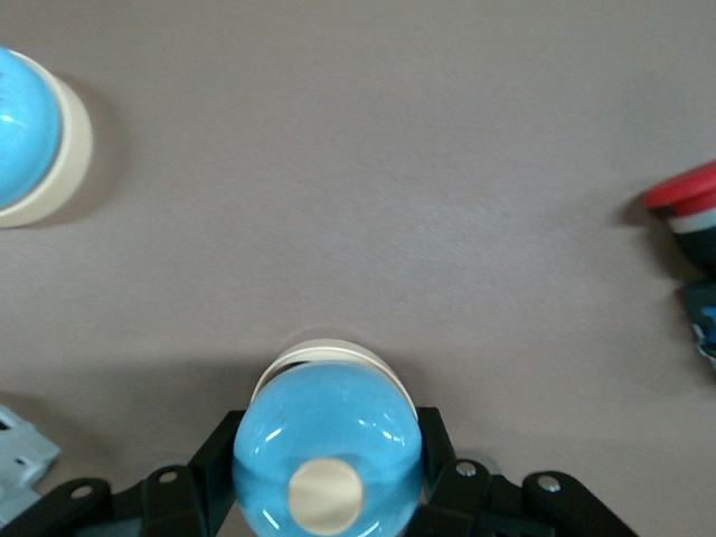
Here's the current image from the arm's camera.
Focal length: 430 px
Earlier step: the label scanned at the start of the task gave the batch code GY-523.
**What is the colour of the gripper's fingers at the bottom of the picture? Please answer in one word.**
Black

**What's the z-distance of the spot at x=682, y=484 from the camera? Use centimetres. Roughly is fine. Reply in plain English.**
Estimated at 16 centimeters.

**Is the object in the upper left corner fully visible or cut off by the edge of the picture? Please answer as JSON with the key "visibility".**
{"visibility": "cut off"}

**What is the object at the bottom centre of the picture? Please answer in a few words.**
A glossy blue dome with a cream disc

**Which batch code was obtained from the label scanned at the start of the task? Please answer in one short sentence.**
The batch code was GY-523.

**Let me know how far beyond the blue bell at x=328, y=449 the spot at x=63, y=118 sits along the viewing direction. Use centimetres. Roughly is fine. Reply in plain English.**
Roughly 4 centimeters farther from the camera.

